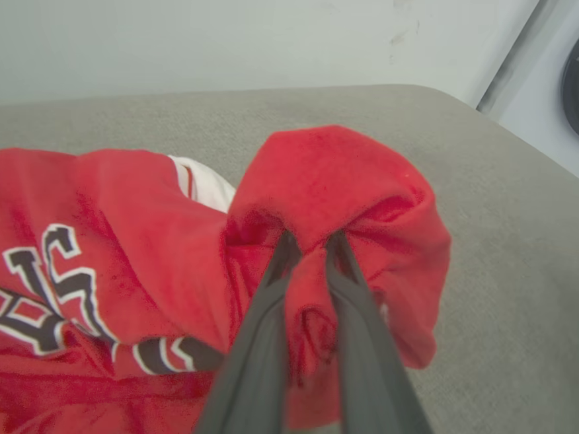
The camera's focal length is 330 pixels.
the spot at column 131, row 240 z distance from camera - 15.1 centimetres.
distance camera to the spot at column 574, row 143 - 90.2 centimetres.
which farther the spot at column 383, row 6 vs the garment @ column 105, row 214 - The spot at column 383, row 6.
